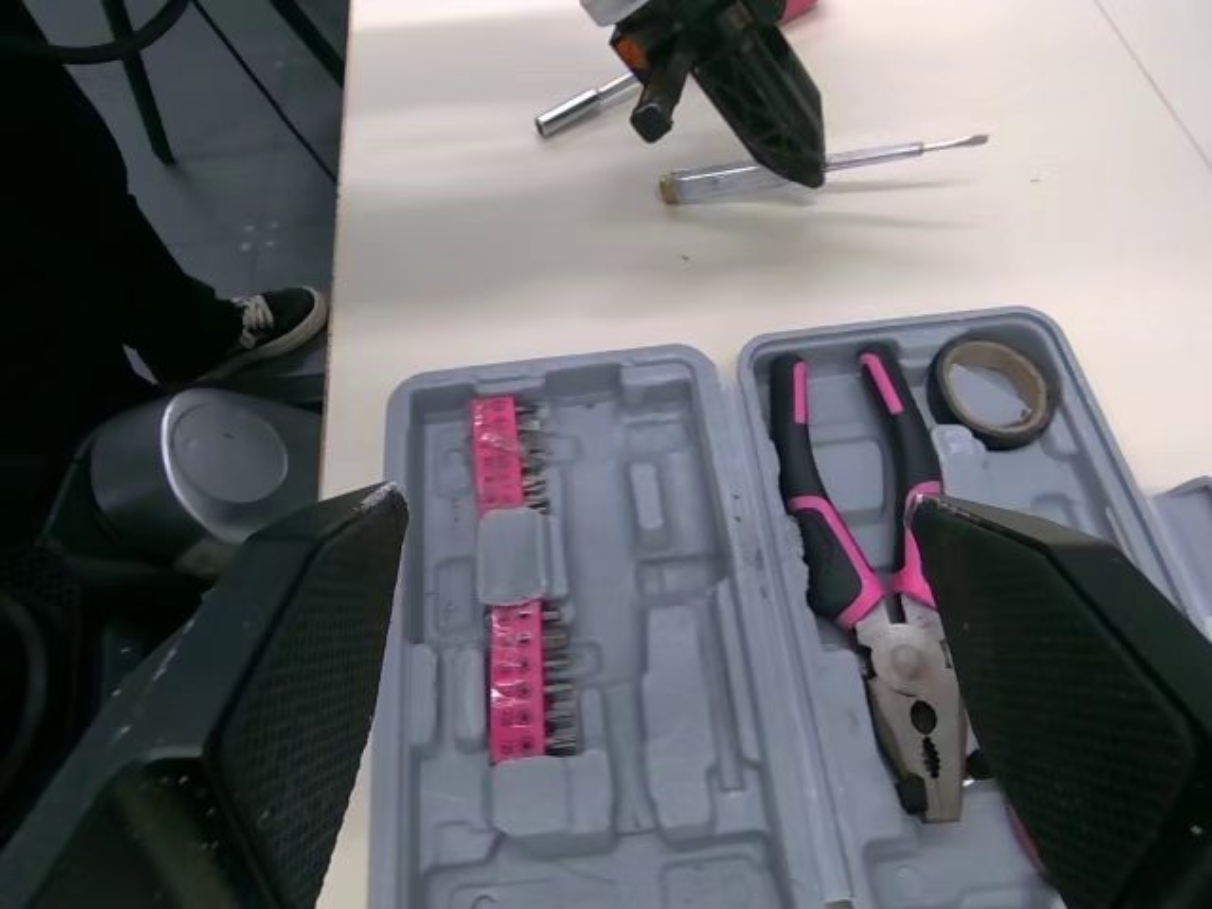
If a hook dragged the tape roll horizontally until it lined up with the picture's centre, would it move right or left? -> left
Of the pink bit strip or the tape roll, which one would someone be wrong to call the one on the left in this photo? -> the tape roll
